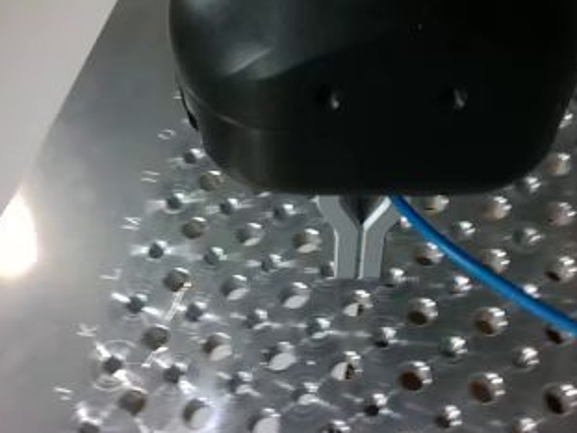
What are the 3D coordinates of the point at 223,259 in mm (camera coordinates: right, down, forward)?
(-22, 14, 190)

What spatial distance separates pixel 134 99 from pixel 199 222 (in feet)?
0.223

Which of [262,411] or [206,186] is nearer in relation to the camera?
[262,411]

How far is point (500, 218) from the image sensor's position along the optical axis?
18.4cm

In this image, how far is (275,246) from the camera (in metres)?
0.190

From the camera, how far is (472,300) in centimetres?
17.1

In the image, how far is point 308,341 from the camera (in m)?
0.171

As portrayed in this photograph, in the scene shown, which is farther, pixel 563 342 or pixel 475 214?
pixel 475 214

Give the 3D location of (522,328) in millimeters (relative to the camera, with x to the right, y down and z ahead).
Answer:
(69, 33, 164)

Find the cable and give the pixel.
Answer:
(520,300)

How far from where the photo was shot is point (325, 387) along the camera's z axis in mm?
163

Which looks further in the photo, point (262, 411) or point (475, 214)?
point (475, 214)

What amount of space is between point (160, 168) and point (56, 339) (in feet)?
0.229

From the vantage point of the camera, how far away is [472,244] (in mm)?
180

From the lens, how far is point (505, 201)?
0.186 m

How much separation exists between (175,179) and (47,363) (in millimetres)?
75

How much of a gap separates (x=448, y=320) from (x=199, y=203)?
95 mm

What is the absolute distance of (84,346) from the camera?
18.0 cm
